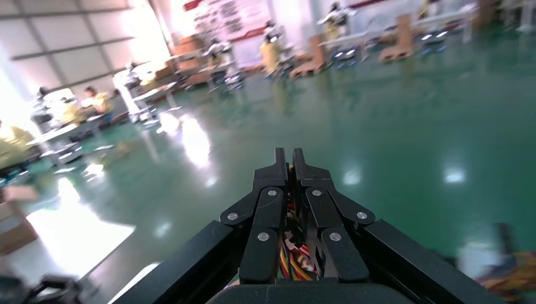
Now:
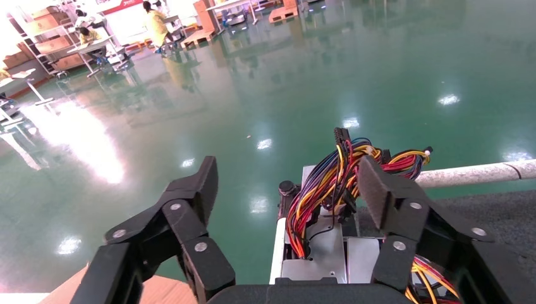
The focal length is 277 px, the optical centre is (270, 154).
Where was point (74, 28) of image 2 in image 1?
[207, 52]
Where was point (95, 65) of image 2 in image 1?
[215, 83]
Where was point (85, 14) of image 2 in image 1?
[217, 42]
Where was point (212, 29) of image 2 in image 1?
[321, 62]
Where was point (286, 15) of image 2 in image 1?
[400, 55]
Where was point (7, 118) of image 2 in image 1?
[148, 119]
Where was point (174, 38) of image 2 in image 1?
[284, 67]
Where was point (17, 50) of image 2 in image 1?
[164, 67]
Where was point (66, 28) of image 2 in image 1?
[201, 51]
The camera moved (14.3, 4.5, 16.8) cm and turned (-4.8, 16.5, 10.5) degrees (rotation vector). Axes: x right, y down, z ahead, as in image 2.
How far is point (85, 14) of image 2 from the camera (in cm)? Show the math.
Match in image 1: (217, 42)
Lens distortion: small
With the camera's turn undone = (217, 42) rotated by (4.8, -16.5, -10.5) degrees = (97, 20)
Shift in x = 97 - 85 = 12 px
Pixels from centre = 97 - 270 = -173 px
Depth = (focal length * move right - pixels from centre * move ahead) / shift = (277 * 14.3 - (-173) * 16.8) / 12 = (3961.1 - (-2906.4)) / 12 = 6867.5 / 12 = 572.3 cm
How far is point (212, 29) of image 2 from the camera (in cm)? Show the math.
Match in image 1: (321, 62)
Lens distortion: small
With the camera's turn undone = (321, 62) rotated by (4.8, -16.5, -10.5) degrees = (221, 35)
Shift in x = 221 - 212 = 9 px, too small to triangulate
Estimated depth ≈ 595.3 cm
